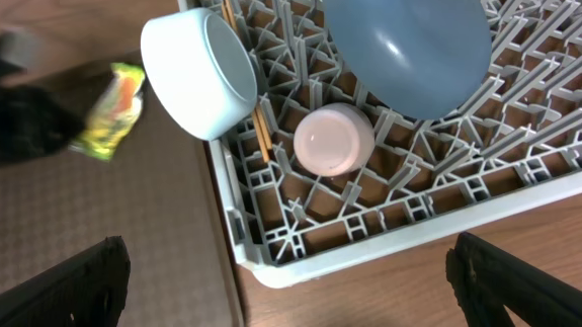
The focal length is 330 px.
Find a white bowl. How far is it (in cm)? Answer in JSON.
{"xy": [195, 57], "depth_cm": 25.0}
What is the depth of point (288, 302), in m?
0.335
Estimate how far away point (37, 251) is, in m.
0.380
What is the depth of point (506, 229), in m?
0.342
